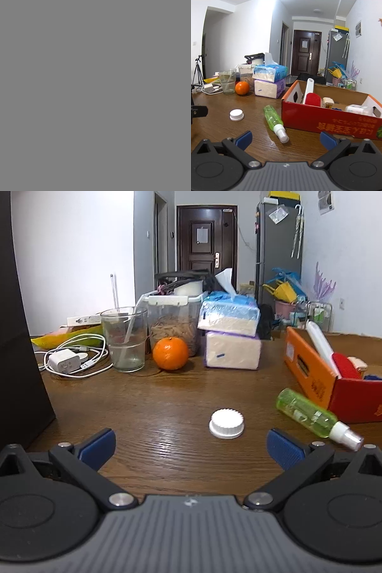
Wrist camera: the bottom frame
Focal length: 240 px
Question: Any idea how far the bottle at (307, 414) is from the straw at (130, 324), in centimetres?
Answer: About 30.2 centimetres

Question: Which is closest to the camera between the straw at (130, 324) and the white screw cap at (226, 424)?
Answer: The white screw cap

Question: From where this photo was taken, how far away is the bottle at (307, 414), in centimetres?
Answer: About 26.7 centimetres

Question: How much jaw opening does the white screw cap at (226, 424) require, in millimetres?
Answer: About 43 millimetres

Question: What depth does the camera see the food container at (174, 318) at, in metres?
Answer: About 0.455 metres

